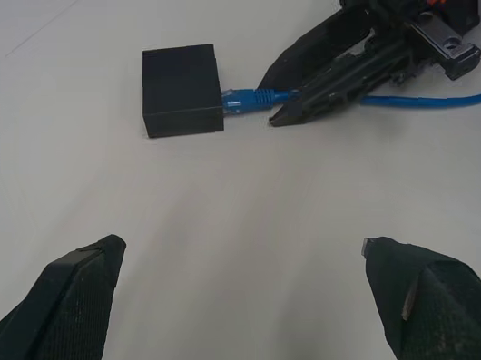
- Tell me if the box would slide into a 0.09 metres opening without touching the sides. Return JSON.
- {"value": true}
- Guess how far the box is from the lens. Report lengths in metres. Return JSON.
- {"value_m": 0.204}
